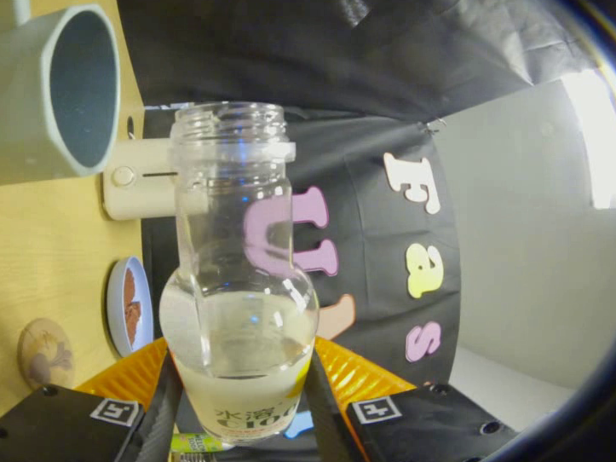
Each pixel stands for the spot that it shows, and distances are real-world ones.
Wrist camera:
The spot at pixel <266, 89> lies at a distance from the spot at pixel <441, 169> of about 120.4 cm.
The estimated depth of the spot at pixel <441, 169> from the camera is 161.4 cm.
The camera sees the spot at pixel <207, 181> at a depth of 8.1 cm.
Relative to the camera, the spot at pixel <191, 337> sits at a depth of 8.7 cm.
The depth of the spot at pixel <46, 72> is 3.6 cm.
The spot at pixel <405, 216> has a depth from the camera of 129.0 cm.
From the viewpoint of this photo, the spot at pixel <314, 82> is 102.6 cm away.
